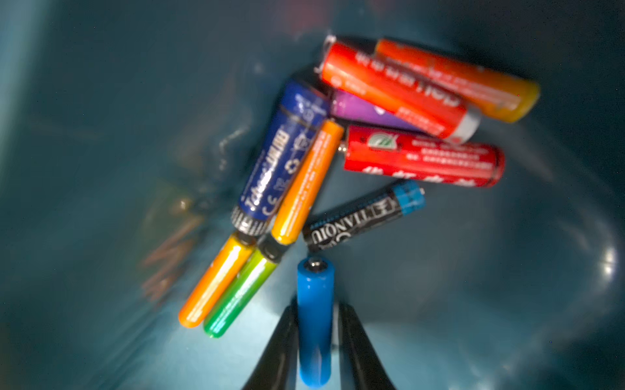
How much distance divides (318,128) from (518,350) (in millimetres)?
123

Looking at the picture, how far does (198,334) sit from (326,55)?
11.6 cm

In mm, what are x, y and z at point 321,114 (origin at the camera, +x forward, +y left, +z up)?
(63, -2, 21)

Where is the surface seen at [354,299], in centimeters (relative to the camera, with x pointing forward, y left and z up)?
(9.2, -1.7, -4.1)

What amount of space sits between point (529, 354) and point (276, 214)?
0.123 metres

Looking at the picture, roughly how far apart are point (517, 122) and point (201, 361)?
15.7cm

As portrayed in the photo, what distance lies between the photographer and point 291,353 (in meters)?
0.076

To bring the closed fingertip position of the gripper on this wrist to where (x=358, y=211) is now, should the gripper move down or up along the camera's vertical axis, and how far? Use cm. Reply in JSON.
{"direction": "up", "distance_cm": 4.5}

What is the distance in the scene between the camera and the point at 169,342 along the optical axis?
0.101 metres

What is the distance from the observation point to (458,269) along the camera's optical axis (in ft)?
0.288

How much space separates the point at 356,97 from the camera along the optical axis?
0.209 ft

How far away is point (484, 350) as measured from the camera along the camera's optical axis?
9.7 cm

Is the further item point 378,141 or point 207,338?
point 207,338

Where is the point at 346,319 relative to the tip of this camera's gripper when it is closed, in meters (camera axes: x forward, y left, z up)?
(-0.013, -0.012, 0.007)

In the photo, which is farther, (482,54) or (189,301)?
(189,301)

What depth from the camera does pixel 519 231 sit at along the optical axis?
0.083 meters

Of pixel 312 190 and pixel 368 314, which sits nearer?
pixel 312 190

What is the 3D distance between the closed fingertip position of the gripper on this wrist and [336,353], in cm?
2.0

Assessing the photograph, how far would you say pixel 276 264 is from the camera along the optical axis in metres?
0.083

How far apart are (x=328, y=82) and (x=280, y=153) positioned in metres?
0.023

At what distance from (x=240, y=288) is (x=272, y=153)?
5.1 centimetres

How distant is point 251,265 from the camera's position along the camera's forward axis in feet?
0.270

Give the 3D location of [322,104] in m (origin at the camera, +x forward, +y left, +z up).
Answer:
(0.062, -0.003, 0.024)

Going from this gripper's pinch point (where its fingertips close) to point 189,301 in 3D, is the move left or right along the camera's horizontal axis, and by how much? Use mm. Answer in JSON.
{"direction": "left", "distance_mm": 51}

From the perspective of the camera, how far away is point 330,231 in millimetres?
79
